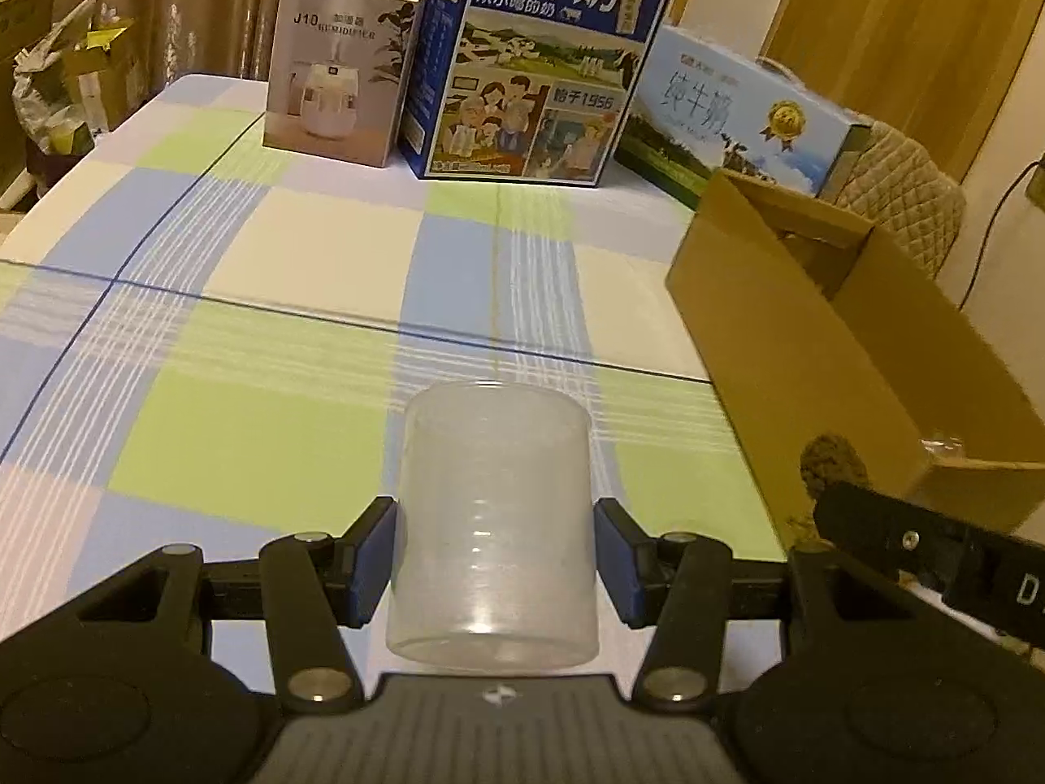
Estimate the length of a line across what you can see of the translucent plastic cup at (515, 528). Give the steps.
Physical span: about 4.5 cm
Edge pixels: (397, 523), (592, 532)
Span in the image = sqrt((592 - 397)^2 + (532 - 523)^2) = 195 px
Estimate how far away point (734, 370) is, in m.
0.44
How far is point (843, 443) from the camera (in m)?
0.18
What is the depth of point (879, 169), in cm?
77.2
